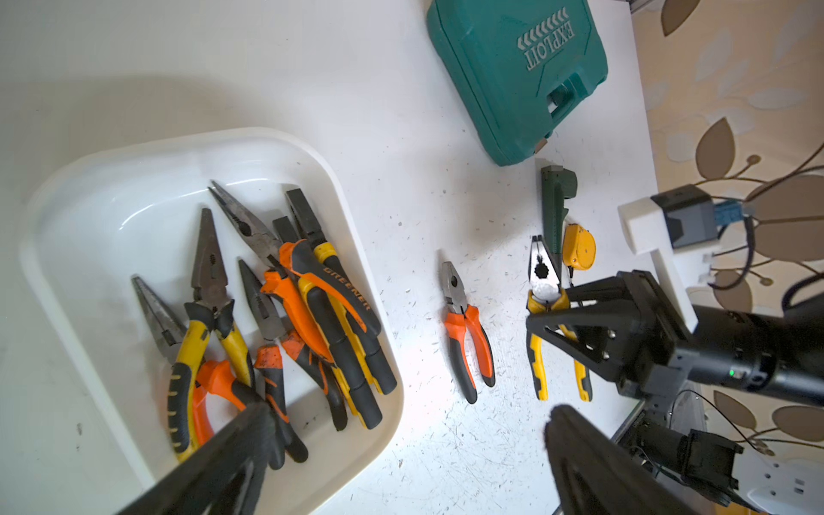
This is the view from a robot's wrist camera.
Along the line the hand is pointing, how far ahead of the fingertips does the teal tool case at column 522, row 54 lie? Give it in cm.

32.8 centimeters

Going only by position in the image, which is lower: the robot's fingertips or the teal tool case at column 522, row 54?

the robot's fingertips

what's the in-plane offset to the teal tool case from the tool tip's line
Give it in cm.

12.9 centimeters right; 13.2 centimeters up

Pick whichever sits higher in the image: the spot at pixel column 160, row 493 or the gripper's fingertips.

the gripper's fingertips

